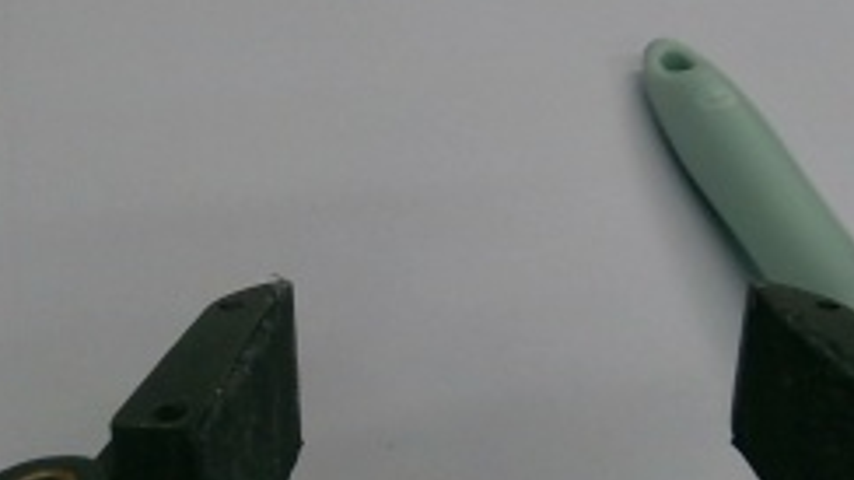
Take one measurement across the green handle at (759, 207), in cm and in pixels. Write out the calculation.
True size ≈ 2.3 cm
Endpoints: (730, 230), (802, 175)
Size in pixels = sqrt((802 - 730)^2 + (230 - 175)^2) = 91 px
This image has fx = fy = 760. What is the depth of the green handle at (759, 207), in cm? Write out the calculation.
Distance = focal length * true size / size in pixels = 760 * 2.3 / 91 = 19.2 cm
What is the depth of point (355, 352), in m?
0.168
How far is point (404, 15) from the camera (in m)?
0.246
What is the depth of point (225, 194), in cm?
18.9
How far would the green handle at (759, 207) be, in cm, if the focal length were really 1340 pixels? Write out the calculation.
Distance = focal length * true size / size in pixels = 1340 * 2.3 / 91 = 33.9 cm
